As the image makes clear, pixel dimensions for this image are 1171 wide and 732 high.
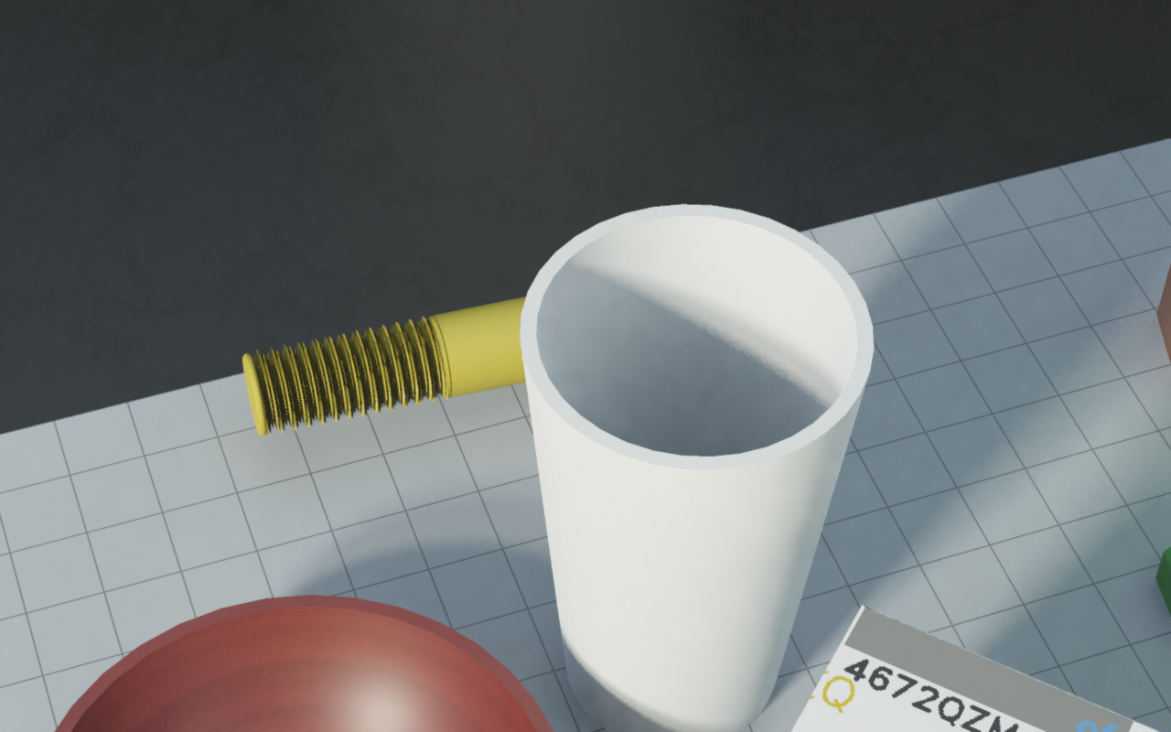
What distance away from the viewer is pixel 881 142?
1.833m

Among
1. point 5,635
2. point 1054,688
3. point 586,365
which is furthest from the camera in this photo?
point 5,635

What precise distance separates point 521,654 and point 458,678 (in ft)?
0.118

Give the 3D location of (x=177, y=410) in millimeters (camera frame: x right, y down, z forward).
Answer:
(-95, 10, 606)

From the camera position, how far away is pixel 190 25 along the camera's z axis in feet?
6.232

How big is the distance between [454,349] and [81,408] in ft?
3.646

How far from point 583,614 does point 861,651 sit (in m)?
0.066

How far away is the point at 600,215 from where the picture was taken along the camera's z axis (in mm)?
1781

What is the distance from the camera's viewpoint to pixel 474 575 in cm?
57.7

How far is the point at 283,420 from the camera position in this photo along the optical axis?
1.926ft

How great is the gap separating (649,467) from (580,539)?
0.129 feet

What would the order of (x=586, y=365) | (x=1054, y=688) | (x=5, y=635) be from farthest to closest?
(x=5, y=635), (x=586, y=365), (x=1054, y=688)

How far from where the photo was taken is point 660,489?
1.533 ft

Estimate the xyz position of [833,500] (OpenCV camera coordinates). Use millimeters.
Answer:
(57, 31, 592)

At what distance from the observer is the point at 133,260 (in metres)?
1.746

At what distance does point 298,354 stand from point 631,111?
1278mm

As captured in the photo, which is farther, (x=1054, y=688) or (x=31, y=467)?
(x=31, y=467)

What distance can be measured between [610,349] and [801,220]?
127.3cm

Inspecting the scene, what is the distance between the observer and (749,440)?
537 millimetres

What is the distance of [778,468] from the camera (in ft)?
1.529

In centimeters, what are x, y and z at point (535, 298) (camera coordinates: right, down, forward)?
(-0.9, -1.3, 48.6)

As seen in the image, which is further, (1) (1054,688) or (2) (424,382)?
(2) (424,382)
